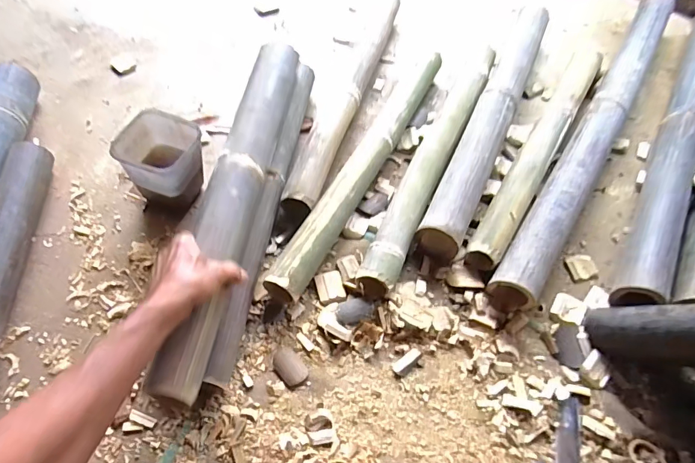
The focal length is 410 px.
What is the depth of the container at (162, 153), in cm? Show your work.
Edge pixels: (157, 109), (157, 204)
Actual span ≈ 16.3 cm
Span in pixels = 204 - 109 = 95 px
Depth = focal length × actual span / span in pixels = 410 × 16.3 / 95 = 70.3 cm
